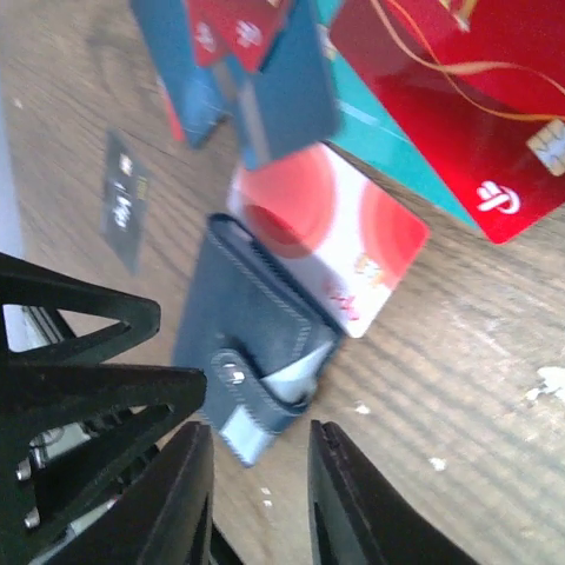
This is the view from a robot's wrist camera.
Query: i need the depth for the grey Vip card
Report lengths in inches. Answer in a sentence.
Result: The grey Vip card sits 11.0 inches from the camera.
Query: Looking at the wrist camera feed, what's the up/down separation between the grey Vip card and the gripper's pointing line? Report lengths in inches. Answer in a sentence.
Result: In the end effector frame, the vertical misalignment between the approach axis and the grey Vip card is 0.4 inches up.
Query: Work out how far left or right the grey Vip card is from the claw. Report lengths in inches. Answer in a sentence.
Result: The left/right gap between the gripper fingers and the grey Vip card measures 3.2 inches left.
